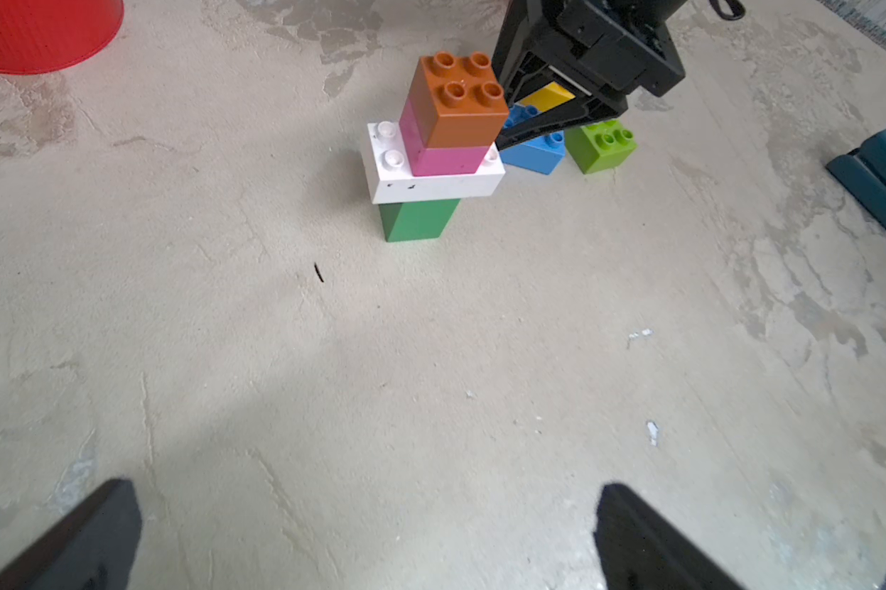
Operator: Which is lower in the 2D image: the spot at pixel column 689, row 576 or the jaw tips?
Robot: The spot at pixel column 689, row 576.
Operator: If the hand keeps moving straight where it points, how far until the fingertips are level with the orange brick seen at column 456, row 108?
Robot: About 0.133m.
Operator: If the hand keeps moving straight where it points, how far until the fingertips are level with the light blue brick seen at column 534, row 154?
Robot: About 0.229m.
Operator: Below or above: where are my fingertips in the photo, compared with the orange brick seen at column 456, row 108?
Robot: Below.
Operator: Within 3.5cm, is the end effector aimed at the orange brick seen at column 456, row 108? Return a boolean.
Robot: False
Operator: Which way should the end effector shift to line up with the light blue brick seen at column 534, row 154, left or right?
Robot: Right.
